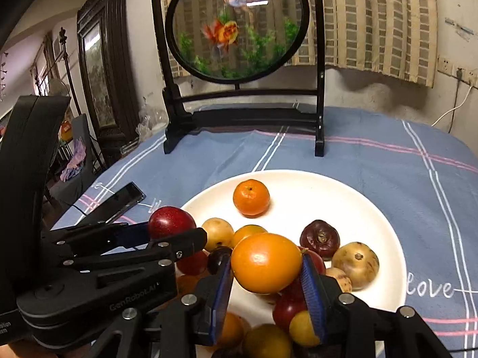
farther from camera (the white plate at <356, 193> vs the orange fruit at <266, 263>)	the white plate
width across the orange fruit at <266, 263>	1.5 inches
